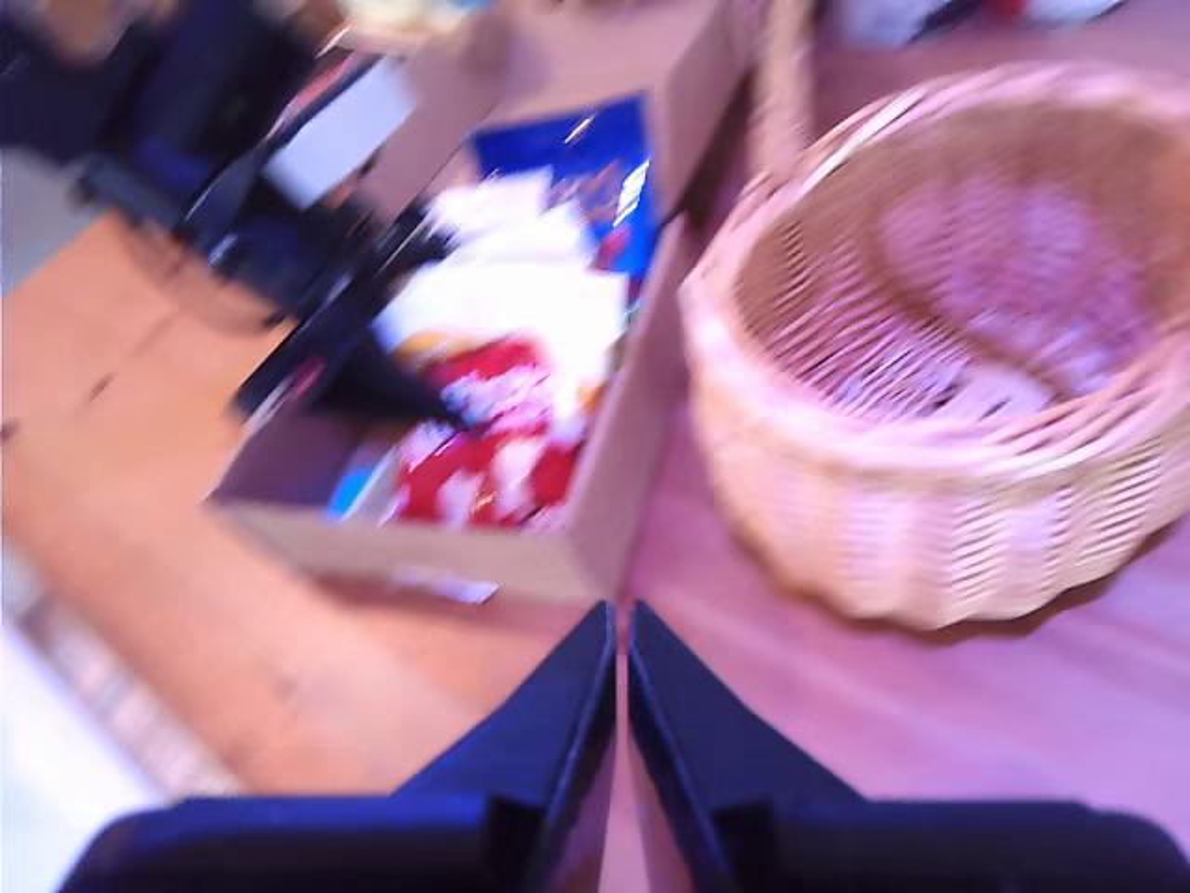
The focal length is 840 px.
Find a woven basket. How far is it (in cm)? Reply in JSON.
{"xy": [936, 307], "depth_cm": 42.2}
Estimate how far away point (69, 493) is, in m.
0.567
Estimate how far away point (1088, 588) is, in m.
0.327
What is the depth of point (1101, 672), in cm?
30.8
